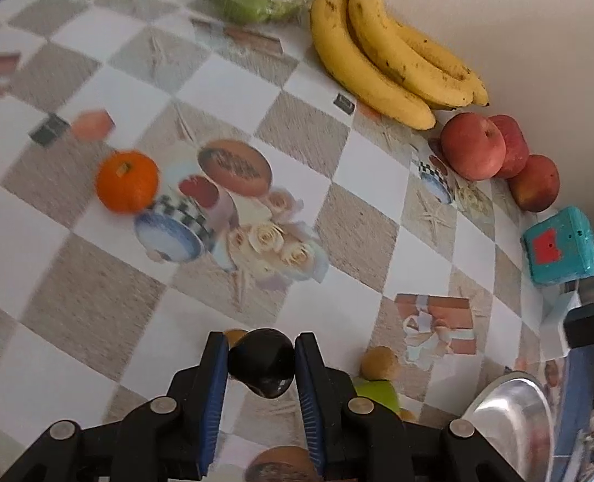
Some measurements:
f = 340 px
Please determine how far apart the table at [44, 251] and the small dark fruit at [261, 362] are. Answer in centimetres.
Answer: 14.0 centimetres
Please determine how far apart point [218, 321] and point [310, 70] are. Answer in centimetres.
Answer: 24.3 centimetres
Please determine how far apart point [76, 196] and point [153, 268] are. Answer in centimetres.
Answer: 6.7 centimetres
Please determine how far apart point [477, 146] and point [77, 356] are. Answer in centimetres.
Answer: 36.9 centimetres
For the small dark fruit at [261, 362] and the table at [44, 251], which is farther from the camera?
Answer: The table
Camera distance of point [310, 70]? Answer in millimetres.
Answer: 293 millimetres
